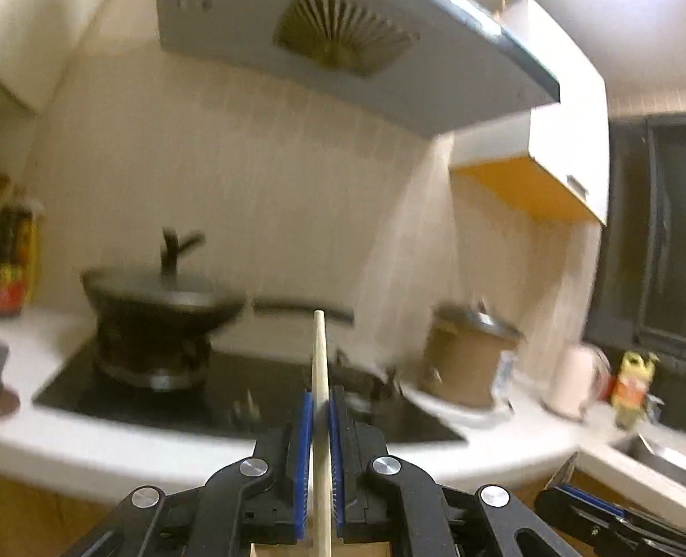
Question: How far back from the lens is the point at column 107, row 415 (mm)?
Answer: 350mm.

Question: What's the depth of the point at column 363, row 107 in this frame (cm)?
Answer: 96.8cm.

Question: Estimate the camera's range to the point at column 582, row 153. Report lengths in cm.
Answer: 91.9cm.

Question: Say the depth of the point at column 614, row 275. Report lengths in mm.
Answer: 1291mm.

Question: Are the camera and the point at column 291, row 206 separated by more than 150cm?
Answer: No.

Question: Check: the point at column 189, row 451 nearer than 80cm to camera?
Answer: Yes.

